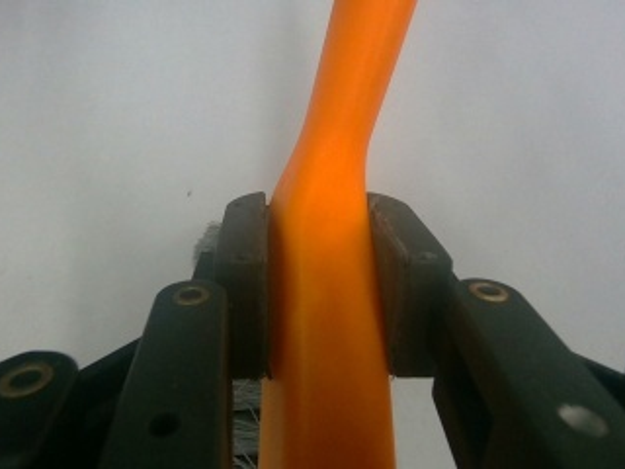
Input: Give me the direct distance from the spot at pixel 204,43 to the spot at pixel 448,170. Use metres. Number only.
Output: 0.114
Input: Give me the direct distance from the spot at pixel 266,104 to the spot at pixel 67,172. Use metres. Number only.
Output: 0.082
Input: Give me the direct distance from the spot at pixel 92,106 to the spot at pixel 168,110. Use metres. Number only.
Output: 0.032
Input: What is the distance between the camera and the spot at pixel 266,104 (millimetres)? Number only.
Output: 170
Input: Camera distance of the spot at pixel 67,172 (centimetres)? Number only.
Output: 15.6
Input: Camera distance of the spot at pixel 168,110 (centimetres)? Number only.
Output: 16.7
